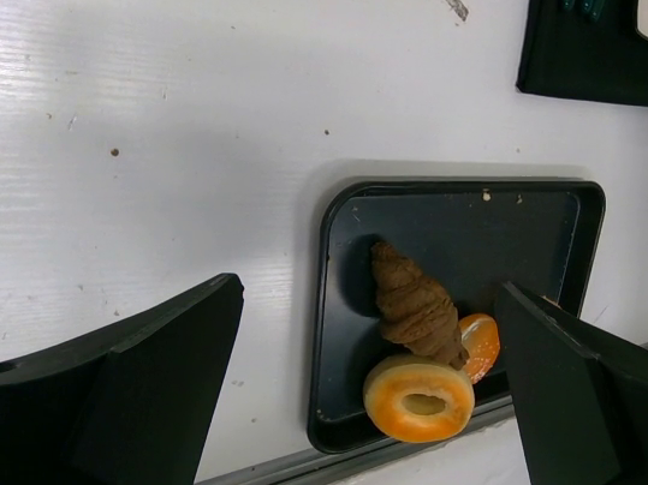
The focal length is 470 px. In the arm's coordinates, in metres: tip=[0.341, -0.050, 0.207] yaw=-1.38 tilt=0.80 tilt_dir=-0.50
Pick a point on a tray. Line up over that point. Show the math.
Tray: pixel (479, 235)
Going straight down, the gripper lands at: (213, 185)
Error right in the picture ≈ 0.240 m
Error up in the picture ≈ -0.075 m
Picture right, in the arm's axes = (cos(yaw), sin(yaw)) = (cos(-1.38), sin(-1.38)) = (0.190, -0.982)
Picture up, in the arm's axes = (-sin(yaw), cos(yaw)) = (0.982, 0.190)
Move = error right × picture right + error up × picture up = 0.240 × (0.190, -0.982) + (-0.075) × (0.982, 0.190) = (-0.028, -0.250) m
Target = tip + move = (0.341, -0.050) + (-0.028, -0.250) = (0.313, -0.300) m
Length of the move = √((-0.028)² + (-0.250)²) = 0.252 m
Lined up before moving (within 0.02 m)? 0.252 ≥ 0.02, so no
